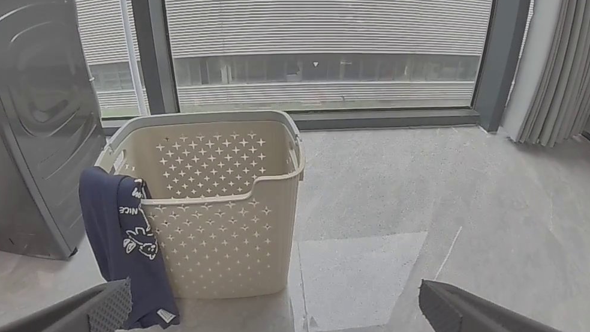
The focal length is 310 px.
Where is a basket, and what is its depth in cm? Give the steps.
Location: (224, 174)
Edge pixels: (198, 114), (207, 297)
Apparent size = sqrt((207 - 198)^2 + (297 - 114)^2) = 183 px
Real size: about 41.1 cm
Distance from the camera = focal length * real size / apparent size = 310 * 41.1 / 183 = 69.6 cm
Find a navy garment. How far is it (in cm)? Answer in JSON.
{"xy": [124, 244], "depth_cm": 47.0}
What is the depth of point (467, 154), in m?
1.132
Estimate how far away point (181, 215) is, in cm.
50.4
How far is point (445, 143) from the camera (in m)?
1.216
